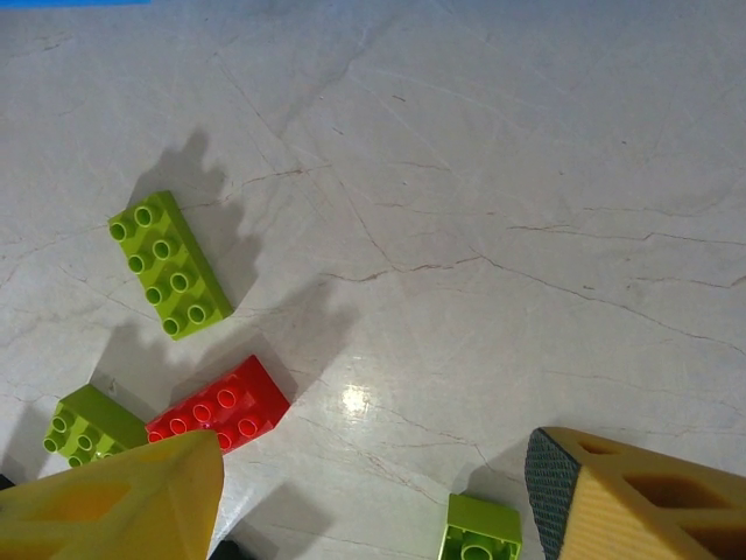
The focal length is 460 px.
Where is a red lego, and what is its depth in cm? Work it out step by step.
Location: (241, 405)
Opposite edges: (199, 391), (236, 448)
Apparent size = √((236 − 199)² + (448 − 391)²) = 68 px
Actual size ≈ 3.1 cm
Distance from the camera = focal length × actual size / apparent size = 460 × 3.1 / 68 = 21.0 cm
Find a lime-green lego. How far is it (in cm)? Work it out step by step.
Location: (154, 236)
Opposite edges: (136, 204), (201, 328)
Apparent size = √((201 − 136)² + (328 − 204)²) = 140 px
Actual size ≈ 6.1 cm
Distance from the camera = focal length × actual size / apparent size = 460 × 6.1 / 140 = 20.0 cm
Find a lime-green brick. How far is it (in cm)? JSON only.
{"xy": [86, 417], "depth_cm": 23.1}
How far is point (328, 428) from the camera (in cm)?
22.1
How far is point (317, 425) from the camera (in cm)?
22.2
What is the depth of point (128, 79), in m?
0.20
